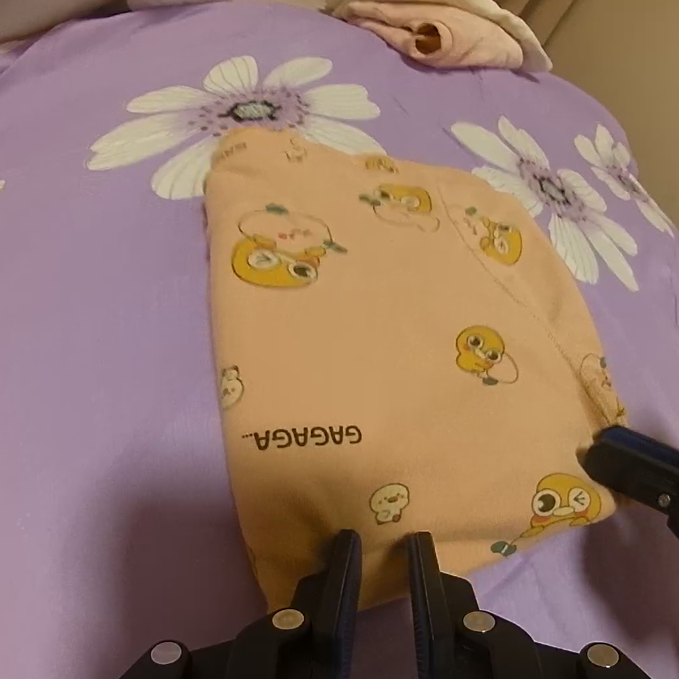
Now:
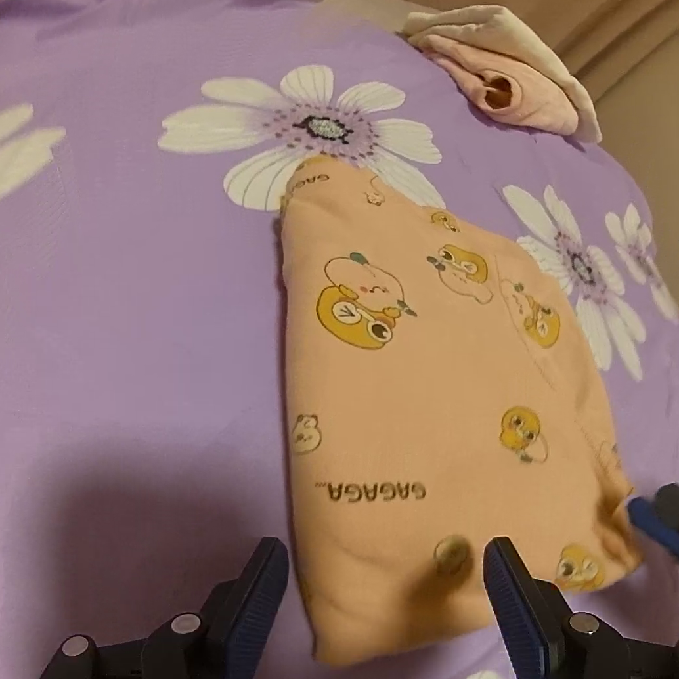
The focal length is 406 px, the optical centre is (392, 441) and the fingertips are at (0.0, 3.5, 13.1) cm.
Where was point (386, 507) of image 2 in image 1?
[319, 452]
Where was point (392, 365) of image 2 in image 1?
[320, 303]
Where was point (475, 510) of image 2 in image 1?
[428, 445]
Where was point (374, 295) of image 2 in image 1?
[295, 239]
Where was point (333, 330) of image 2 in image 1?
[249, 279]
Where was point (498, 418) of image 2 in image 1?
[451, 340]
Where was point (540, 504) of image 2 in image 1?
[510, 431]
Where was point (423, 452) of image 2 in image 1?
[362, 388]
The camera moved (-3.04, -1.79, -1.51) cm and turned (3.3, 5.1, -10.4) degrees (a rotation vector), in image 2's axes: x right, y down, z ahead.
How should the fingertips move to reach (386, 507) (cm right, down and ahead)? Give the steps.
Same point in image 1: (319, 452)
Lens distortion: small
Corrected for the turn = (319, 452) rotated by (-3.3, -5.1, 10.4) degrees = (278, 459)
Shift in x = 278 - 386 = -108 px
Pixels from centre = 278 - 392 = -114 px
Depth = (focal length · move right - pixels from centre · move ahead) / shift = (406 · (-3.04) - (-114) · (-1.51)) / (-108) = (-1234.24 - 172.14) / (-108) = -1406.38 / (-108) = 13.0 cm
Right of the camera = (x - centre x) · depth / focal length = (386 - 392) · 13.0 / 406 = -0.2 cm
Down from the camera = (y - centre y) · depth / focal length = (507 - 441) · 13.0 / 406 = 2.1 cm
Offset = (right, down, depth) - fingertips = (-0.2, 2.1, 13.0) - (0.0, 3.5, 13.1) = (-0.2, -1.4, -0.1) cm
Is that point where the fingertips would close? maybe
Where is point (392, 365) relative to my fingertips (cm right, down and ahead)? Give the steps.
Same point in image 1: (320, 303)
Lens distortion: small
Corrected for the turn = (320, 303) rotated by (-3.3, -5.1, 10.4) degrees = (308, 313)
Shift in x = 308 - 392 = -84 px
Pixels from centre = 308 - 392 = -84 px
Depth = (focal length · move right - pixels from centre · move ahead) / shift = (406 · (-3.04) - (-84) · (-1.51)) / (-84) = (-1234.24 - 126.84) / (-84) = -1361.08 / (-84) = 16.2 cm
Right of the camera = (x - centre x) · depth / focal length = (392 - 392) · 16.2 / 406 = 0.0 cm
Down from the camera = (y - centre y) · depth / focal length = (365 - 441) · 16.2 / 406 = -3.0 cm
Offset = (right, down, depth) - fingertips = (0.0, -3.0, 16.2) - (0.0, 3.5, 13.1) = (0.0, -6.5, 3.1) cm
Is that point where the fingertips would close? no
